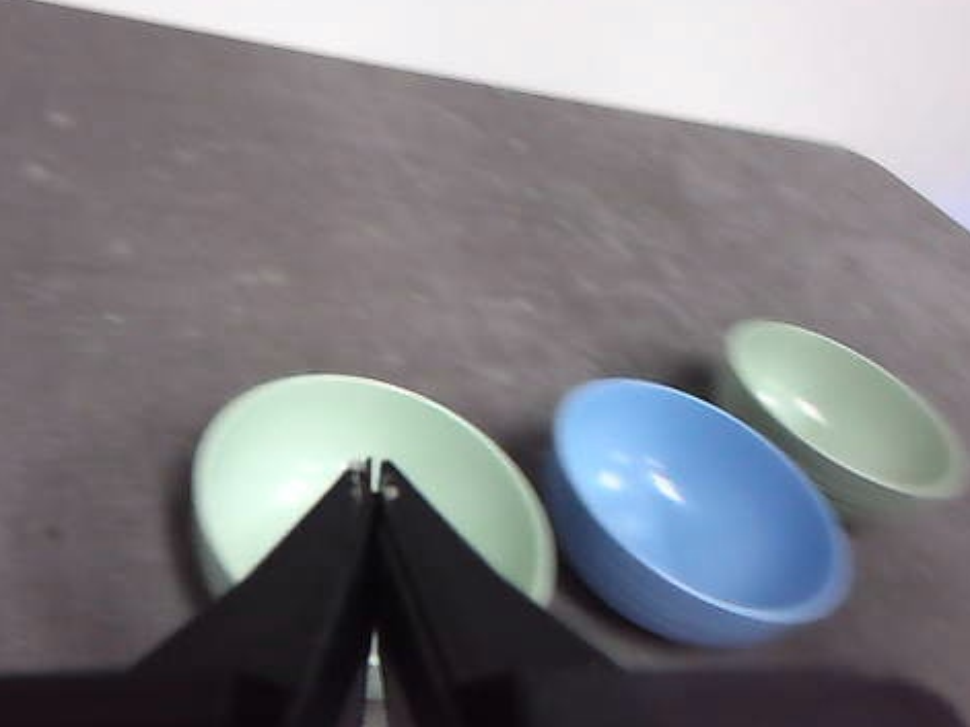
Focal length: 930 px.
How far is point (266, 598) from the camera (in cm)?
9.1
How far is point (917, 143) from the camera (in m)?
1.181
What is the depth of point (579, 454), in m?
0.452
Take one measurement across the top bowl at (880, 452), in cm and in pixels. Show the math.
True size ≈ 14.0 cm
Opposite edges: (738, 323), (933, 501)
Size in pixels = sqrt((933 - 738)^2 + (501 - 323)^2) = 264 px
